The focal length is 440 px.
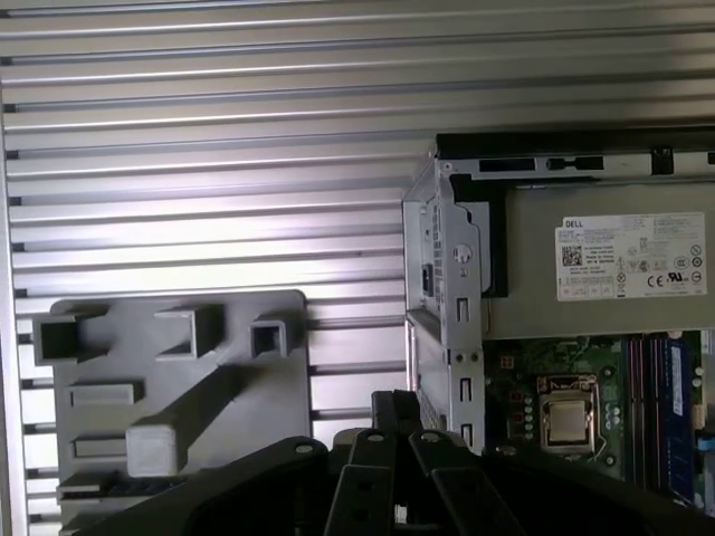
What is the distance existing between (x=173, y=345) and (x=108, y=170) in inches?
6.32

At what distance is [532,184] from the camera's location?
22.0 centimetres

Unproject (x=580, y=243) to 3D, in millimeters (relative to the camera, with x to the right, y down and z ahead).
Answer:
(113, -15, 223)

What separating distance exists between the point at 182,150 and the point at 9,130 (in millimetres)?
152

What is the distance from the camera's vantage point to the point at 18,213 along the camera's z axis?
0.38m

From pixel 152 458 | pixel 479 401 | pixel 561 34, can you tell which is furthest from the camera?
pixel 561 34

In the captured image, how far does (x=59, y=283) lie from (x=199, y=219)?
5.31 inches

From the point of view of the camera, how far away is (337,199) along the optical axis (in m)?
0.38

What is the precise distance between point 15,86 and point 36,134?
0.04 metres

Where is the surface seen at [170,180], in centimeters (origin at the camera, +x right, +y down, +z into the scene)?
(-16.1, -7.9, 37.6)

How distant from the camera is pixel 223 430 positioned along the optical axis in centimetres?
37.5

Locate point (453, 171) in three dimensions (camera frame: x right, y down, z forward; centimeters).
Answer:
(4.5, -4.9, 21.2)

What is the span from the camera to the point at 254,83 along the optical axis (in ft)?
1.22

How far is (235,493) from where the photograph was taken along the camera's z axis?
3.44 inches

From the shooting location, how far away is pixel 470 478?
9.2 cm

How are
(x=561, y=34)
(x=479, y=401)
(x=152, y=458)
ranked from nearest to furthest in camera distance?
(x=479, y=401), (x=152, y=458), (x=561, y=34)

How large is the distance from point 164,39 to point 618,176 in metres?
0.36

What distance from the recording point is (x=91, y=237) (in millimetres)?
378

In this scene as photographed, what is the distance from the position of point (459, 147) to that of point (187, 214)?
0.26 metres

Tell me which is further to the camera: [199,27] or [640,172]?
[199,27]

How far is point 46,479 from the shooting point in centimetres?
38.3

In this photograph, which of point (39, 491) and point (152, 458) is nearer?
point (152, 458)

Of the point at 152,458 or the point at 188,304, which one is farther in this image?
the point at 188,304
